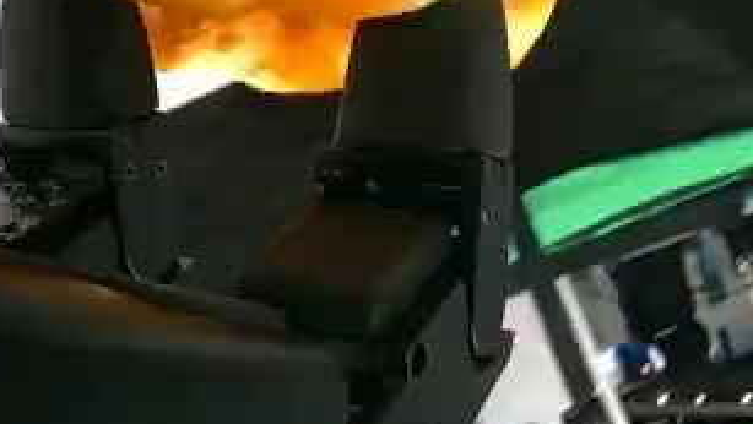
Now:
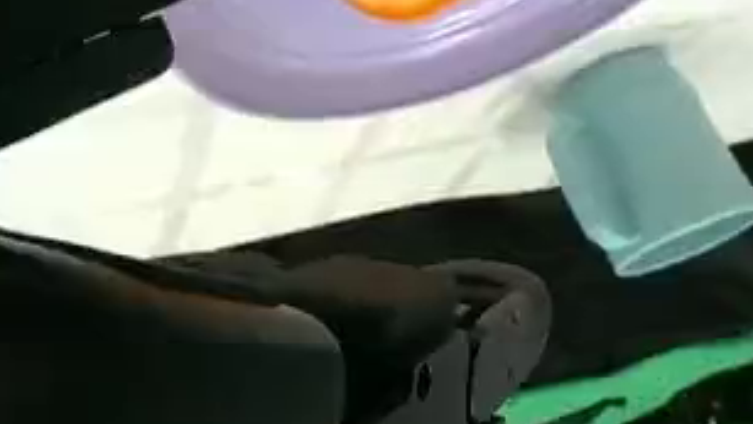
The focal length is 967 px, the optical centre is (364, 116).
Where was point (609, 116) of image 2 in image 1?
out of view
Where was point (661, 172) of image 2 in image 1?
out of view
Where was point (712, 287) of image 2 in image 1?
out of view
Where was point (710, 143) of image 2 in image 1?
out of view
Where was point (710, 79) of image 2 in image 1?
out of view
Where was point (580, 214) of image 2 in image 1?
out of view
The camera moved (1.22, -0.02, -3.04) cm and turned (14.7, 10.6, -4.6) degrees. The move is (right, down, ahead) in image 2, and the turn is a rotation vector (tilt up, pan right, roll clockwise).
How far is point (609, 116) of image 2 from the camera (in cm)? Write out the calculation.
In image 1: out of view, so can't triangulate
Estimated depth ≈ 47.9 cm
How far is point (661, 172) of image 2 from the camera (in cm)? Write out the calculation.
In image 1: out of view, so can't triangulate
Estimated depth ≈ 46.5 cm
